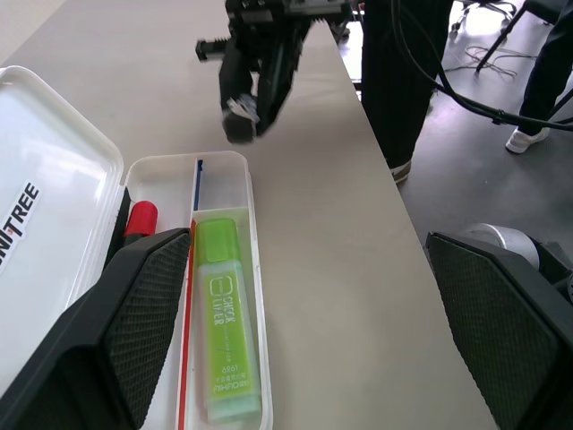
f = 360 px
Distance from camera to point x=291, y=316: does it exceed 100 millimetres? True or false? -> true
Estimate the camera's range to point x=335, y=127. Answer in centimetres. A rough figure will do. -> Roughly 31 centimetres.
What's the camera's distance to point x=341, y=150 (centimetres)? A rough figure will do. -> The depth is 29 centimetres.
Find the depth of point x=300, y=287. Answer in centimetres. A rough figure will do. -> About 20 centimetres.
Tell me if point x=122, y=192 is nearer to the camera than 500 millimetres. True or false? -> true
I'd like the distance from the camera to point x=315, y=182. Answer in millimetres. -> Approximately 261 millimetres.
